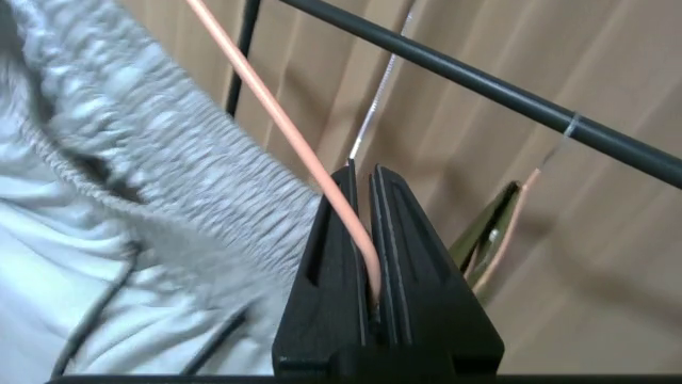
the spot at (653,283) z-depth	55.3 cm
camera-nearest of the spot at (578,363) and the spot at (207,51)	The spot at (578,363)
the spot at (477,166) behind the spot at (494,35) (depth)	10.8 cm
the spot at (207,51) distance from the spot at (627,314)	102.0 cm
